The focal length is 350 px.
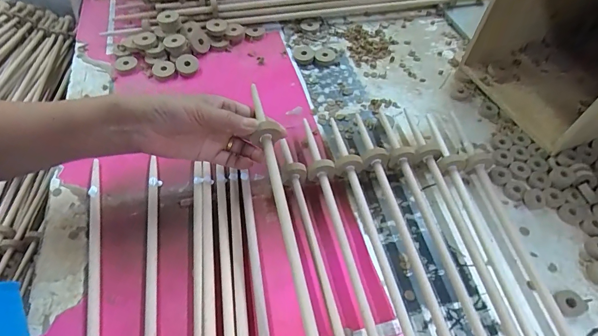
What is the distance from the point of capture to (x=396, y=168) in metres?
0.443

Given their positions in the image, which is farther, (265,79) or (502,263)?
(265,79)

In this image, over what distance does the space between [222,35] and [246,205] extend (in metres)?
0.324

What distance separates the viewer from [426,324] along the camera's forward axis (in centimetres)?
33.9

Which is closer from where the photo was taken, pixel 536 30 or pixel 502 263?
pixel 502 263

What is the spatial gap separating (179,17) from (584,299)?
662 millimetres

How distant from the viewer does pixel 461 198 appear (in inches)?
16.44

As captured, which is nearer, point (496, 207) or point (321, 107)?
point (496, 207)

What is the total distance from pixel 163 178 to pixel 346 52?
35.1 cm

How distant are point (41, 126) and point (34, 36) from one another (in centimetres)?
69.5

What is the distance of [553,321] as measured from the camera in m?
0.342

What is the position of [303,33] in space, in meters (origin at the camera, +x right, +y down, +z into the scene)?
(0.008, -0.235, 0.613)

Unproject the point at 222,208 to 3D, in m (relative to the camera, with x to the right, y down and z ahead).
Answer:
(-0.089, 0.046, 0.405)

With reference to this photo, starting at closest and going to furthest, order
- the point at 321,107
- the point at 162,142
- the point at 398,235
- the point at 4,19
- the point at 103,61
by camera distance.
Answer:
the point at 162,142 → the point at 398,235 → the point at 321,107 → the point at 103,61 → the point at 4,19

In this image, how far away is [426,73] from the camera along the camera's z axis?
55.1 cm

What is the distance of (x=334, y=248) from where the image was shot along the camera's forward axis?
1.250 feet

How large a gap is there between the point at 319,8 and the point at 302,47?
0.274 ft

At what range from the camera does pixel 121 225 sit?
395mm

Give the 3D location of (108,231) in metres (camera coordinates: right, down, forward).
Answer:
(-0.214, 0.071, 0.391)

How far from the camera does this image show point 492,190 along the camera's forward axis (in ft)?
1.419

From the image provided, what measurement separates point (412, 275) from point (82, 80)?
546 millimetres

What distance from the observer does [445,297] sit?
1.166ft

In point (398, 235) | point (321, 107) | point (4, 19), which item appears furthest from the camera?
point (4, 19)
